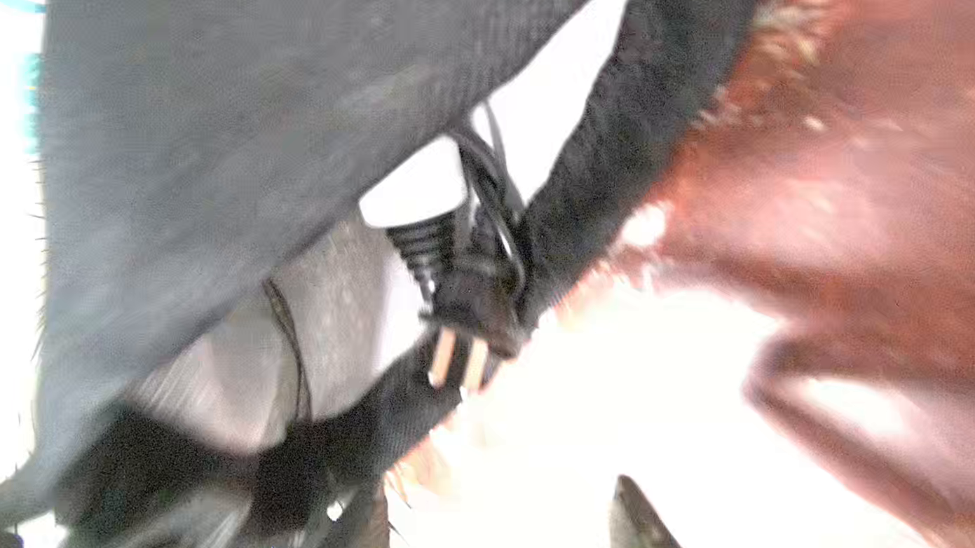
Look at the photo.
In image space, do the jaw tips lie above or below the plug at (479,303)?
below
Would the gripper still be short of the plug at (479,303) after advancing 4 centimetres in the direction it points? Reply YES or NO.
YES
